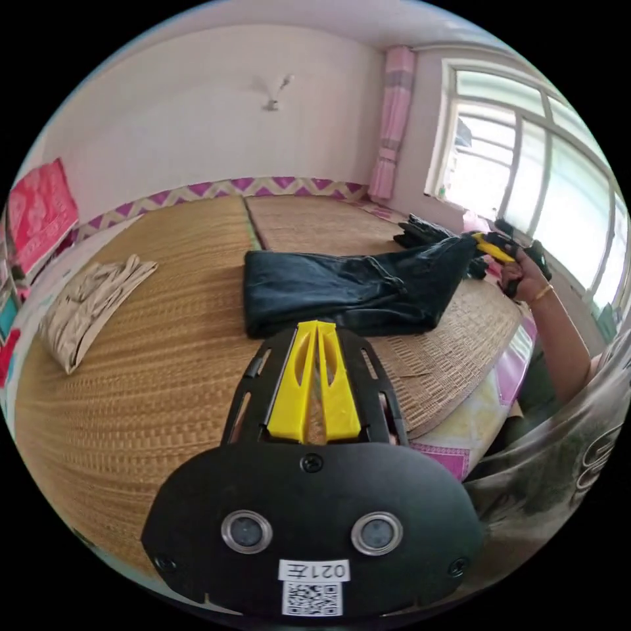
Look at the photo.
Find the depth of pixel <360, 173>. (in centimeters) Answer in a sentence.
Along the camera's viewing axis, pixel <360, 173> is 194.0 cm out.
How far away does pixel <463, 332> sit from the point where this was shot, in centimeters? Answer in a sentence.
The camera sees pixel <463, 332> at a depth of 40.6 cm.
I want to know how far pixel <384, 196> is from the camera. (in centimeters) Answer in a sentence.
Pixel <384, 196> is at a depth of 190.1 cm.
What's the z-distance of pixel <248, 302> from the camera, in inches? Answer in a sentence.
The distance from the camera to pixel <248, 302> is 13.5 in.
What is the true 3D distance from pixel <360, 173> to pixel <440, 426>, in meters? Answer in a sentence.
The distance from pixel <360, 173> to pixel <440, 426> is 2.745 m.
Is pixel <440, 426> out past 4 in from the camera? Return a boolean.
true
